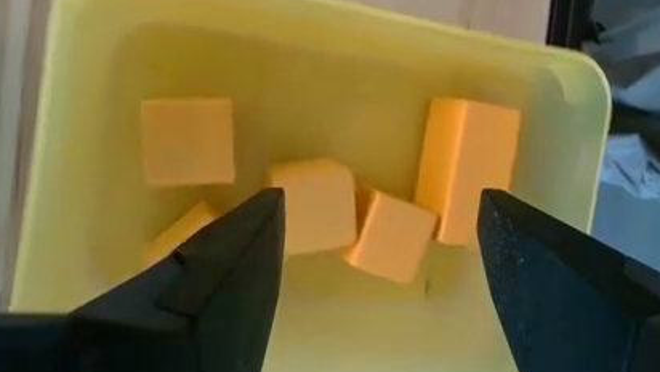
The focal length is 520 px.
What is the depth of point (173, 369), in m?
0.05
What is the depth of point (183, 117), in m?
0.18
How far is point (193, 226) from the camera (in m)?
0.19
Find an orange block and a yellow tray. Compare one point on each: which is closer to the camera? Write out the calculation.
Orange block: at (316, 181), depth ≈ 19.8 cm
Yellow tray: at (330, 69), depth ≈ 22.7 cm
Comparison: 19.8 < 22.7
Closer to the camera: orange block
